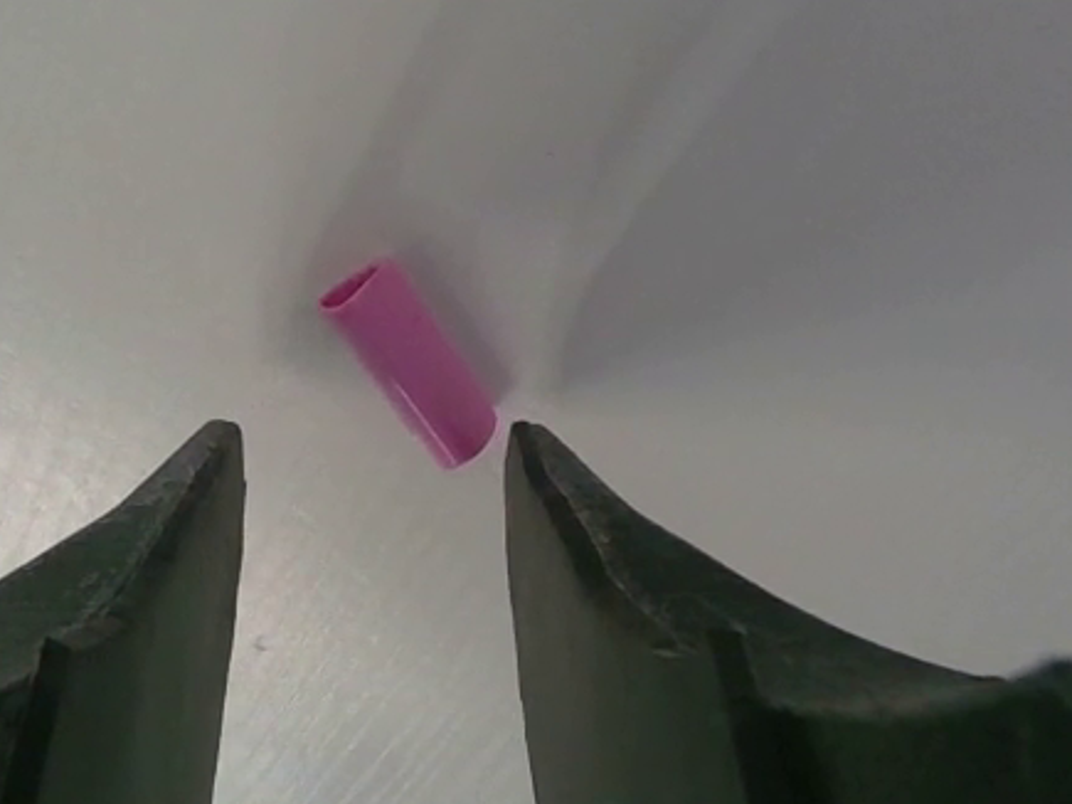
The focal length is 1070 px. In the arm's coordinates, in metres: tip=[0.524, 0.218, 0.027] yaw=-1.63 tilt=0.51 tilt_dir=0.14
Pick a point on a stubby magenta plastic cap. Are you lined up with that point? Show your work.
Stubby magenta plastic cap: at (373, 307)
Where the gripper would land: (381, 407)
Gap right in the image ≈ -0.001 m
Gap up in the image ≈ 0.016 m
Image right, in the arm's axes = (cos(yaw), sin(yaw)) = (cos(-1.63), sin(-1.63)) = (-0.059, -0.998)
Image up, in the arm's axes = (-sin(yaw), cos(yaw)) = (0.998, -0.059)
Move = gap right × image right + gap up × image up = -0.001 × (-0.059, -0.998) + 0.016 × (0.998, -0.059) = (0.016, 0.000) m
New position = tip + move = (0.524, 0.218) + (0.016, 0.000) = (0.540, 0.218) m
Distance to move = √(0.016² + 0.000²) = 0.016 m
Lined up (within 0.02 m)? 0.016 < 0.02, so yes
